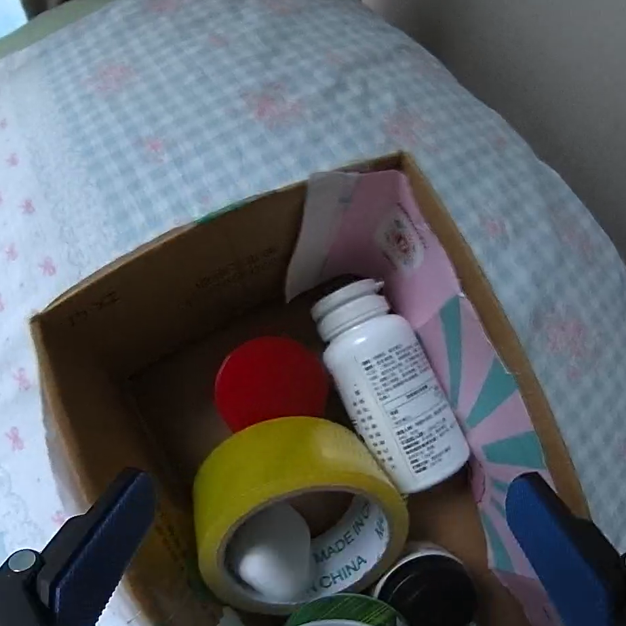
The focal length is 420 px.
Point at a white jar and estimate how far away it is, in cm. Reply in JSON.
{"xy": [394, 400], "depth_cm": 19.0}
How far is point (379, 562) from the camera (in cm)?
18.0
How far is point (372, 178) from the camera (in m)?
0.163
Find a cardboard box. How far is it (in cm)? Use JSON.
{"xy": [134, 345], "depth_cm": 18.9}
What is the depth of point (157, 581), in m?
0.130
